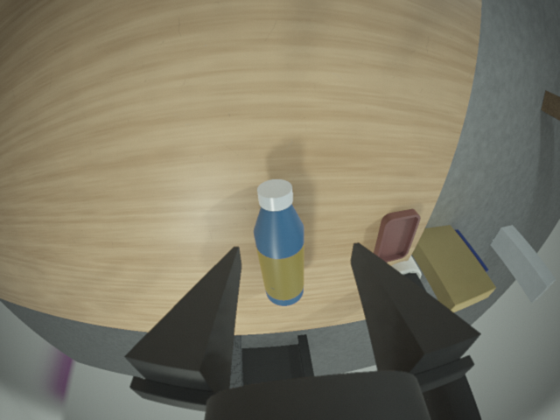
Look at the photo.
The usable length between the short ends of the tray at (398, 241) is 7.7 centimeters.
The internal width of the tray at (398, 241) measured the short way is 4.6 centimeters.
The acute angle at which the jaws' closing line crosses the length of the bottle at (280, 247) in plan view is 87 deg.
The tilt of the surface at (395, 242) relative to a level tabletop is 0 deg.
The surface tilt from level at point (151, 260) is 0 deg.
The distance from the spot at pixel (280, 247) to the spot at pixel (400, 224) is 16.9 centimeters.
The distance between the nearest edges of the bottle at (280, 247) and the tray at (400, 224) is 10.3 centimeters.
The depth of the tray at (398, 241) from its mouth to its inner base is 0.8 centimeters.
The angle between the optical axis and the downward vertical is 38 deg.
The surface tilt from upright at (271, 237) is 60 deg.
